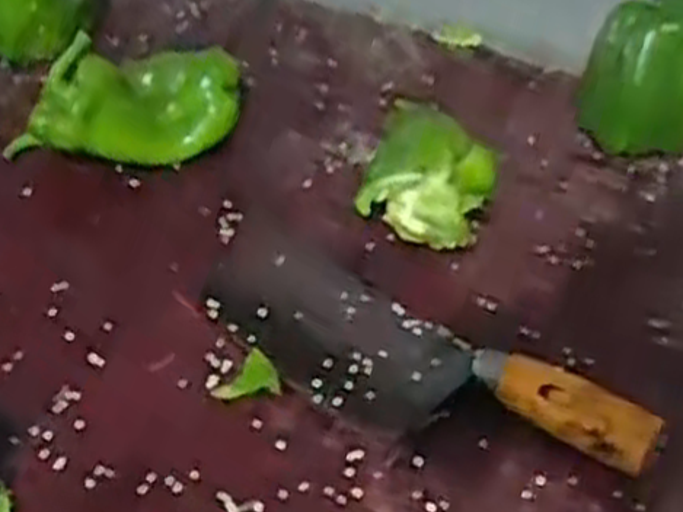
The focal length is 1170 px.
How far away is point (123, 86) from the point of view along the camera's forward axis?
0.709 meters

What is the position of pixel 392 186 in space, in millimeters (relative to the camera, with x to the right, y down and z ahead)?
(29, -39, 659)

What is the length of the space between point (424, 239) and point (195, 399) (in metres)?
0.169

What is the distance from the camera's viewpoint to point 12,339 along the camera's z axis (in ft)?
2.015

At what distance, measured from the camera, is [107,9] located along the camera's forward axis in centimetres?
87.9

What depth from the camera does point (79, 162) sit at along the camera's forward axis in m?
0.706

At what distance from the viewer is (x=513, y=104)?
83.3 centimetres

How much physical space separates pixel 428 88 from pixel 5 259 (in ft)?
1.098

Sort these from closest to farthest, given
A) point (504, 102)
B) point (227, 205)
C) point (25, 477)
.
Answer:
point (25, 477) < point (227, 205) < point (504, 102)

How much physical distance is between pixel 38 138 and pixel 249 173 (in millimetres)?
131

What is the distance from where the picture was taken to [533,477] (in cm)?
56.4

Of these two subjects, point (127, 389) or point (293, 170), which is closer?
point (127, 389)

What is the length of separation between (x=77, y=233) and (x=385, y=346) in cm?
20.0

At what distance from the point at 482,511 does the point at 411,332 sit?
4.29 inches

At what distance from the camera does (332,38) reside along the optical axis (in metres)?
0.825

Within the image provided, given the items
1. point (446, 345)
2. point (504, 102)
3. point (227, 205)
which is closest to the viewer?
point (446, 345)

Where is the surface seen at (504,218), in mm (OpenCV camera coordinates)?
(99, -23, 717)

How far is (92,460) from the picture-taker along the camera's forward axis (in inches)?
21.98

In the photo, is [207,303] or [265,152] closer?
[207,303]

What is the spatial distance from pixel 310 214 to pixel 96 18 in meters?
0.291

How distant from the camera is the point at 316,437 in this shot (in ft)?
1.882

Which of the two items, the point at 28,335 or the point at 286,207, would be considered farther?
the point at 286,207

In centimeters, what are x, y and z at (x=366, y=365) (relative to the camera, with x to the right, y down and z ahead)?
(1.3, 5.6, 59.8)
